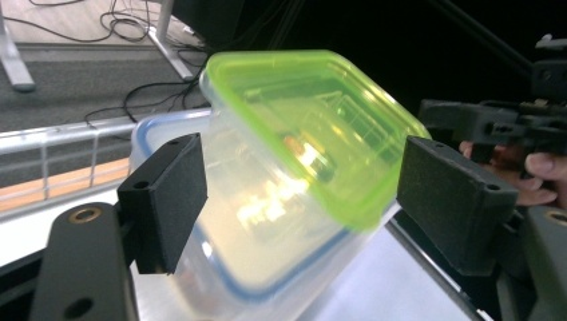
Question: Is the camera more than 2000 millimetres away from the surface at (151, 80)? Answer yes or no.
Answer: No

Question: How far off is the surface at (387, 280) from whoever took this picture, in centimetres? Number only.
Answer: 55.7

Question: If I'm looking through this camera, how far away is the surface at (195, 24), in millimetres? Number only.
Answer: 1925

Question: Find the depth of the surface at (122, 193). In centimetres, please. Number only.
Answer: 7.1

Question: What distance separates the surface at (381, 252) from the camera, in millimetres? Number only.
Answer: 599

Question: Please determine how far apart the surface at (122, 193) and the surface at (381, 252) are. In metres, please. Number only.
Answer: 0.609

